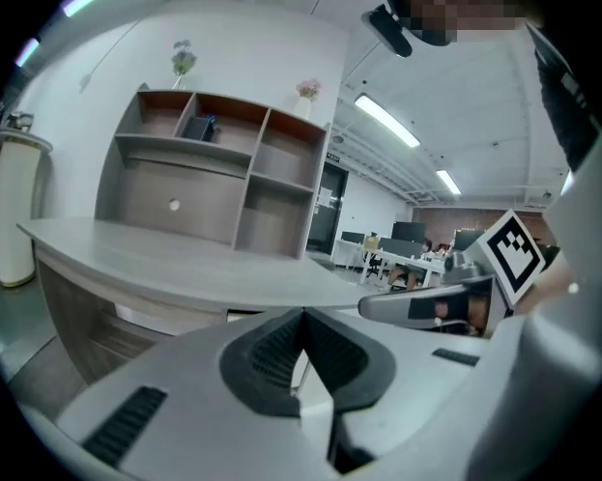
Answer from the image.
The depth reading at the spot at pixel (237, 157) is 18 inches.
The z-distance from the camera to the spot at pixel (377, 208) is 159 inches.
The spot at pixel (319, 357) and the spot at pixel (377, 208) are 185 inches apart.
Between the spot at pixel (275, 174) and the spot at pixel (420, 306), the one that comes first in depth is the spot at pixel (420, 306).
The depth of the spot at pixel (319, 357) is 3 inches.
